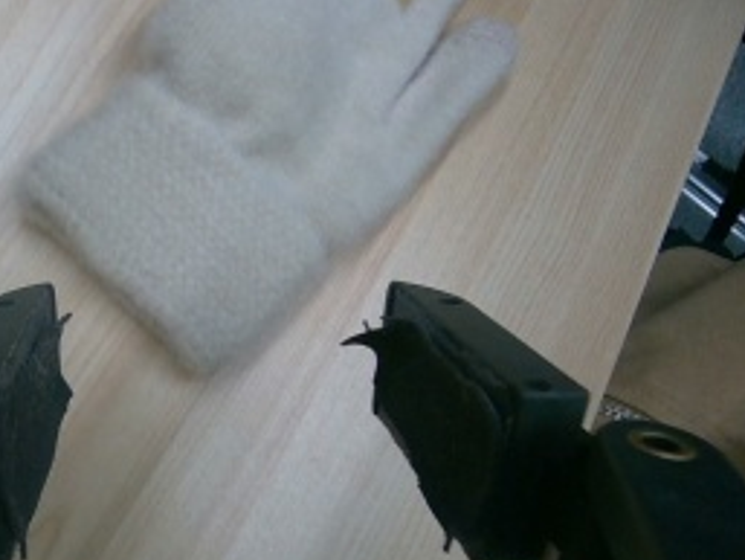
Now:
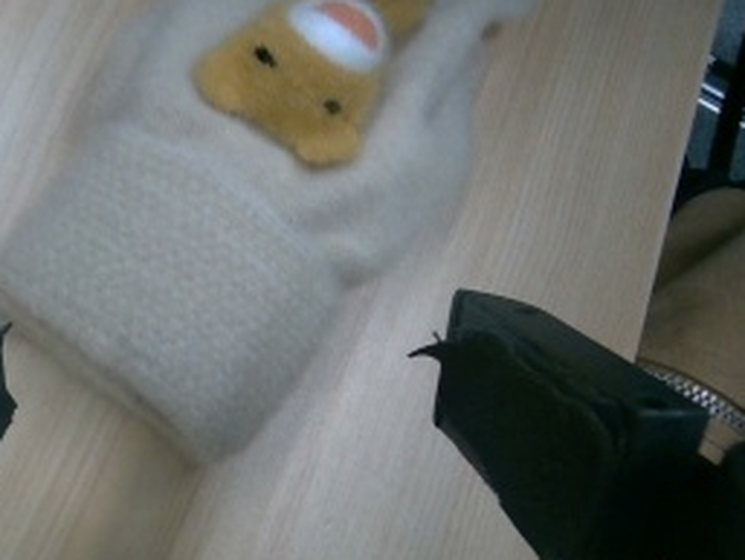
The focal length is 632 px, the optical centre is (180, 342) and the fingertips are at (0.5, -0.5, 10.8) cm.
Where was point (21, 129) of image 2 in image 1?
[74, 47]
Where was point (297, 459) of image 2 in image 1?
[290, 397]
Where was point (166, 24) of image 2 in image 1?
out of view
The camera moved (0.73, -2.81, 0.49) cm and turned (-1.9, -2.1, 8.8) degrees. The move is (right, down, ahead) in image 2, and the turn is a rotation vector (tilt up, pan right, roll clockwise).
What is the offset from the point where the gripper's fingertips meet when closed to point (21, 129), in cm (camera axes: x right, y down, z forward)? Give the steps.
Match in image 1: (74, 47)
Lens distortion: small
Without the rotation = (74, 47) rotated by (1.9, 2.1, -8.8) degrees = (50, 42)
Disparity in y = 42 − 129 = -87 px
Pixels from centre = 42 − 342 = -300 px
Depth = (focal length × move down − pixels from centre × move ahead) / disparity = (632 × (-2.81) − (-300) × 0.49) / (-87) = (-1775.92 − (-147)) / (-87) = -1628.92 / (-87) = 18.7 cm
Right of the camera = (x − centre x) × depth / focal length = (21 − 180) × 18.7 / 632 = -4.7 cm
Down from the camera = (y − centre y) × depth / focal length = (129 − 342) × 18.7 / 632 = -6.3 cm
Offset = (right, down, depth) − fingertips = (-4.7, -6.3, 18.7) − (0.5, -0.5, 10.8) = (-5.2, -5.8, 7.9) cm
Would the fingertips close on that exact spot? no
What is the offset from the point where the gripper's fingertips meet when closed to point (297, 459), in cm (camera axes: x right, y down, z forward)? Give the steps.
Match in image 1: (290, 397)
Lens distortion: small
Without the rotation = (290, 397) rotated by (1.9, 2.1, -8.8) degrees = (319, 357)
Disparity in y = 357 − 459 = -102 px
Pixels from centre = 357 − 342 = 15 px
Depth = (focal length × move down − pixels from centre × move ahead) / disparity = (632 × (-2.81) − 15 × 0.49) / (-102) = (-1775.92 − 7.35) / (-102) = -1783.27 / (-102) = 17.5 cm
Right of the camera = (x − centre x) × depth / focal length = (297 − 180) × 17.5 / 632 = 3.2 cm
Down from the camera = (y − centre y) × depth / focal length = (459 − 342) × 17.5 / 632 = 3.2 cm
Offset = (right, down, depth) − fingertips = (3.2, 3.2, 17.5) − (0.5, -0.5, 10.8) = (2.7, 3.7, 6.7) cm
Would the fingertips close on that exact spot? no
